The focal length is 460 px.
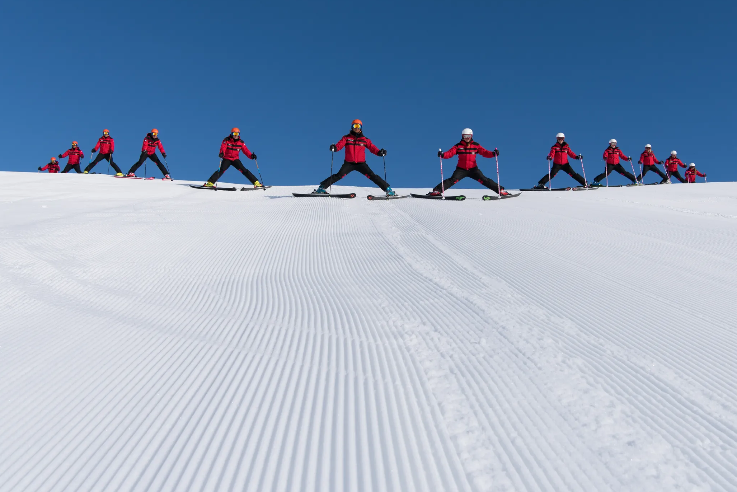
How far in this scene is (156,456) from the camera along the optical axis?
5.30ft

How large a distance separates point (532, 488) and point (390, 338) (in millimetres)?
1249

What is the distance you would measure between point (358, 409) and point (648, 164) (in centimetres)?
2128

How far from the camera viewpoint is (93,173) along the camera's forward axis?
1865 centimetres

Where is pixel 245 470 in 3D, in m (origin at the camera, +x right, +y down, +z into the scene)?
(-0.41, 0.75, 1.56)

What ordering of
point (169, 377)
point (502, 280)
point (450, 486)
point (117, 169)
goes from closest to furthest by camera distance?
point (450, 486), point (169, 377), point (502, 280), point (117, 169)

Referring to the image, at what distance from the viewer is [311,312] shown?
315cm

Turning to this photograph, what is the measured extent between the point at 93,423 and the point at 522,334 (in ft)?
6.96

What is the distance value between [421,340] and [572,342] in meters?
0.82

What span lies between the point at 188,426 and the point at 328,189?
9.80 metres

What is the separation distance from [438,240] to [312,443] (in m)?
4.00

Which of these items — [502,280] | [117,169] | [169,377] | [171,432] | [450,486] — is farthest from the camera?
[117,169]

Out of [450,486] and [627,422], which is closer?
[450,486]

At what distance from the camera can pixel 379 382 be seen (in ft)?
6.90

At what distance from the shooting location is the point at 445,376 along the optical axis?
2.14 meters

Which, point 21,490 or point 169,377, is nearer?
point 21,490

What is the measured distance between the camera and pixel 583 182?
14.8m

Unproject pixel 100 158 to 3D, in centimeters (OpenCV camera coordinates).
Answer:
(-1135, -369, 1958)

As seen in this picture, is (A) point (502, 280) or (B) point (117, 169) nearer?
(A) point (502, 280)

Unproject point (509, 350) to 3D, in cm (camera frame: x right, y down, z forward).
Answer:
(73, 54, 241)

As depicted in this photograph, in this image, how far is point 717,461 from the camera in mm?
1592

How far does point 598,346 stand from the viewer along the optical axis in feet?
8.14

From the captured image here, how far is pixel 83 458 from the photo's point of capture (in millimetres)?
1620
